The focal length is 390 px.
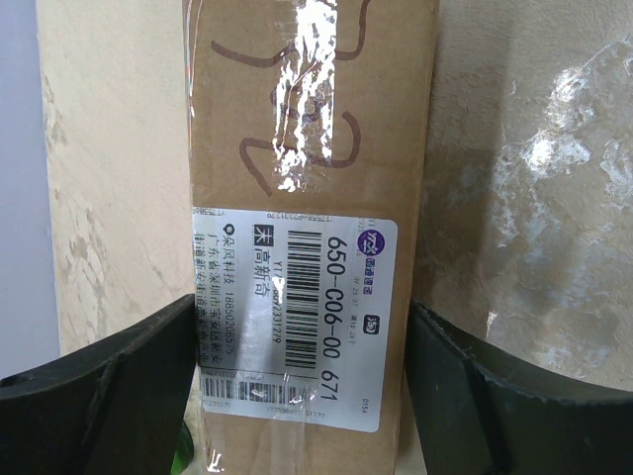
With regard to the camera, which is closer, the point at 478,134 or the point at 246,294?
the point at 246,294

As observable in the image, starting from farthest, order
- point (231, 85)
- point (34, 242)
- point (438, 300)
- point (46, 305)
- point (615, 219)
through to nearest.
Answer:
point (46, 305), point (34, 242), point (438, 300), point (615, 219), point (231, 85)

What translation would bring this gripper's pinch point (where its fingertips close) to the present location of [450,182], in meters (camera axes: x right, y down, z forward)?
(0.063, -0.049, 0.018)

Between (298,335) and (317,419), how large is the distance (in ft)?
0.101

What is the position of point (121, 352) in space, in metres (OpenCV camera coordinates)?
(-0.047, 0.026, 0.088)

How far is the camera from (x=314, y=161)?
4.51 inches

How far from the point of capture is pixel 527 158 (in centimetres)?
14.7

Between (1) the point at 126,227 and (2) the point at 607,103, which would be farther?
(1) the point at 126,227

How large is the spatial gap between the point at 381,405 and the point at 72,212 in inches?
16.37

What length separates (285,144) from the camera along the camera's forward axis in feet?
0.374

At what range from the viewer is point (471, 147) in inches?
6.23

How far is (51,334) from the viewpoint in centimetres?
50.6

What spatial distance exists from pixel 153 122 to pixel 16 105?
0.225 meters

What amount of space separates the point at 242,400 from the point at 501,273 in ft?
0.372

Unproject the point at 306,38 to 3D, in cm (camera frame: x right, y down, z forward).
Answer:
(-0.5, -5.7, 10.7)

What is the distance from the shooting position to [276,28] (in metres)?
0.107

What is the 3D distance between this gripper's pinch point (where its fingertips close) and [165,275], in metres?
0.211

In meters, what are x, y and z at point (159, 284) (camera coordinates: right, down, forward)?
(-0.139, 0.037, 0.328)

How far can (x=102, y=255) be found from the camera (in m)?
0.387

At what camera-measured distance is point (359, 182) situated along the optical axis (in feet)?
0.376

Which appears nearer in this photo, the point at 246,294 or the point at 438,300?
the point at 246,294

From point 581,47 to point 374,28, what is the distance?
0.079 m

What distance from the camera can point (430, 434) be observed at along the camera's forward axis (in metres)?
0.105

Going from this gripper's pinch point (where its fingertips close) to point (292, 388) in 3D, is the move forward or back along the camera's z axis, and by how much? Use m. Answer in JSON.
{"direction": "back", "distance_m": 0.019}

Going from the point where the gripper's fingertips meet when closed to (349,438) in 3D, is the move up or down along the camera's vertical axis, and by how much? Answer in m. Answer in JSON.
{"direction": "down", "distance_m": 0.043}

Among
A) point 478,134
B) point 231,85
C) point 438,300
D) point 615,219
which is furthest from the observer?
point 438,300

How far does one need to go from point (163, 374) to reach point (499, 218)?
135 millimetres
